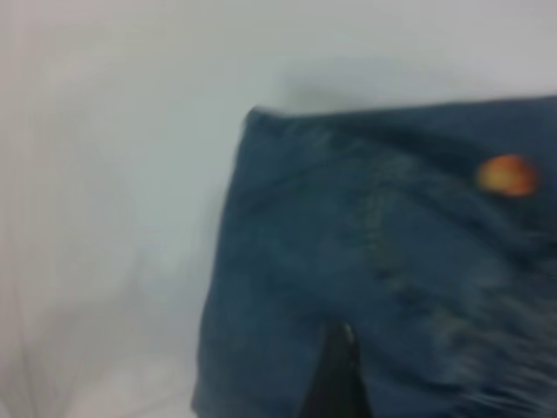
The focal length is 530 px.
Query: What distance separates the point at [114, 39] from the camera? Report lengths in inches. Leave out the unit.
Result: 19.3
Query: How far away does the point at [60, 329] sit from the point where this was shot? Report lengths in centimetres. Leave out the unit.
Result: 46.8
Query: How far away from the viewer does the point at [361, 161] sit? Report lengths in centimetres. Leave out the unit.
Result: 34.6
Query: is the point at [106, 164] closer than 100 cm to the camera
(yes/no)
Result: Yes
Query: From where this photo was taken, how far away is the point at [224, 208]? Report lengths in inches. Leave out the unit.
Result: 15.5
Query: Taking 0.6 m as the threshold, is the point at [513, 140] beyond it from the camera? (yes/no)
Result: No
